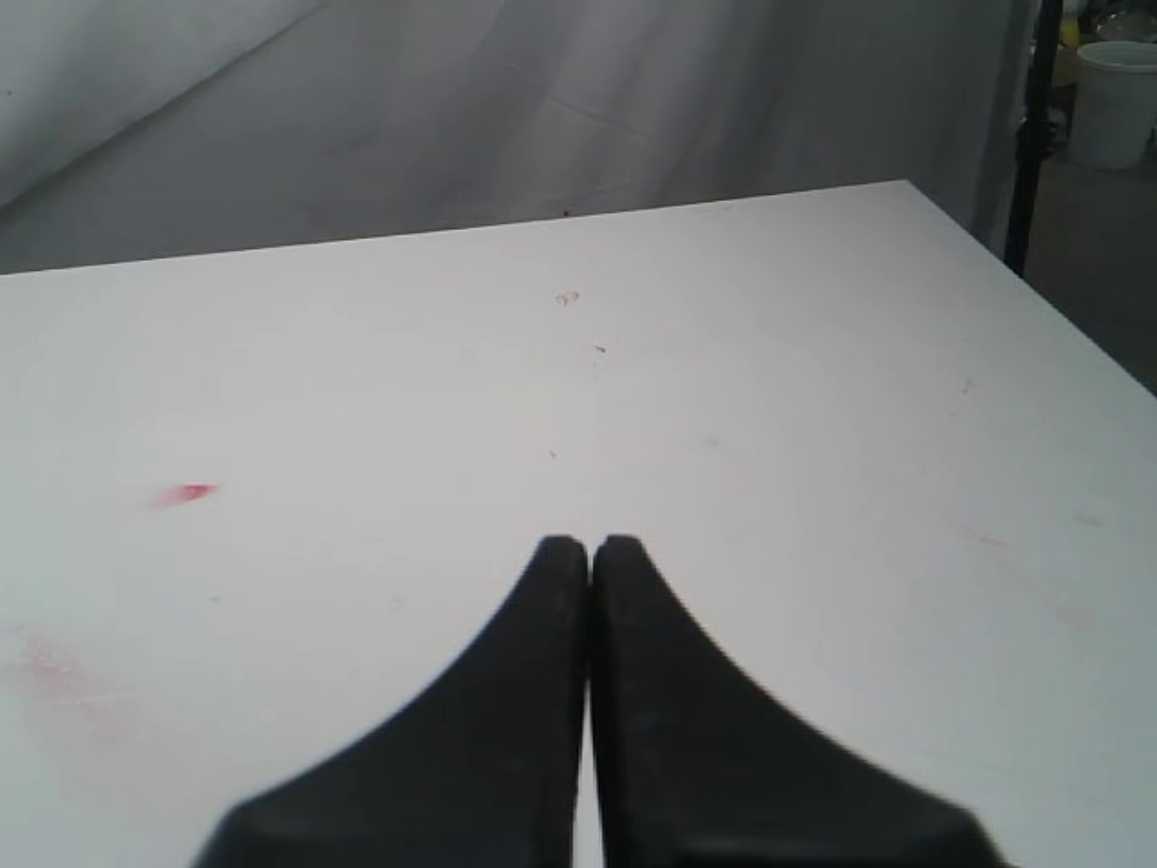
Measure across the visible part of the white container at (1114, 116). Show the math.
True size ~ 35.1 cm
Opposite edges: (1109, 169), (1121, 41)
Size in pixels = sqrt((1121 - 1109)**2 + (169 - 41)**2) = 129 px
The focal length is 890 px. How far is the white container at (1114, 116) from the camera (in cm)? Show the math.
Depth = focal length * true size / size in pixels = 890 * 35.1 / 129 = 242.2 cm
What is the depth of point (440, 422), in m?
0.47
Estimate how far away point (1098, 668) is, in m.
0.32
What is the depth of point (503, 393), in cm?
48.5
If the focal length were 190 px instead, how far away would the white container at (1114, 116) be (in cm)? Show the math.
Depth = focal length * true size / size in pixels = 190 * 35.1 / 129 = 51.7 cm
